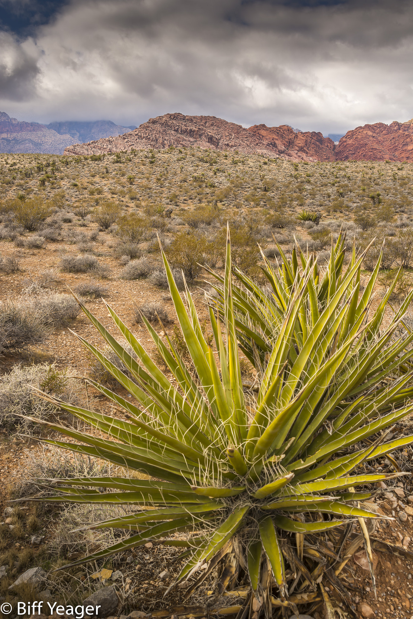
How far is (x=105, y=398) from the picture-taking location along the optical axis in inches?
159

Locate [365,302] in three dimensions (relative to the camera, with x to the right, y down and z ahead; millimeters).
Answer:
(1202, -56, 2205)

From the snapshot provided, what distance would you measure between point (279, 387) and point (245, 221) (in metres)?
14.9

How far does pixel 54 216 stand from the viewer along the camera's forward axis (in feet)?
53.2

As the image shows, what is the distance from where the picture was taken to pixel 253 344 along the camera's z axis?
2.28 m

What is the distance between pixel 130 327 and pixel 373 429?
5351 mm

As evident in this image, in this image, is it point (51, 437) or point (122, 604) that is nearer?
point (122, 604)

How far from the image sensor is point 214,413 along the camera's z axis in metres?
1.80

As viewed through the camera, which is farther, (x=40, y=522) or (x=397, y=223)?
(x=397, y=223)

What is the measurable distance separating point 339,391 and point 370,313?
6.13m

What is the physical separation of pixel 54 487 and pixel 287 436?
4.22 feet

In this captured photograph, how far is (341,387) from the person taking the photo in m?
1.69

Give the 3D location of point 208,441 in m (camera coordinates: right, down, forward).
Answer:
(0.01, 0.72, 1.59)

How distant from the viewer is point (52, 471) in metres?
2.65

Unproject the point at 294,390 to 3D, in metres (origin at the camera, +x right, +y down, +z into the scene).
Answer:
(0.45, 0.41, 1.51)

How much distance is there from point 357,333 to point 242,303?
109 cm

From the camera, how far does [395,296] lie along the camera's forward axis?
7309 mm

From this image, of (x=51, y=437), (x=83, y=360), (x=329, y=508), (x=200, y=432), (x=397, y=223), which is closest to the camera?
(x=329, y=508)

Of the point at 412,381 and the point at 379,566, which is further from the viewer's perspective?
the point at 412,381

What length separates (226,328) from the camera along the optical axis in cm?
167

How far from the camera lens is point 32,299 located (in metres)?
5.86

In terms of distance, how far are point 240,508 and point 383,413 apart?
1.17 meters

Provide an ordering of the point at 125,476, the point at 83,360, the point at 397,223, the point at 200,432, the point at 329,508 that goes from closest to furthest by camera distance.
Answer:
the point at 329,508, the point at 200,432, the point at 125,476, the point at 83,360, the point at 397,223
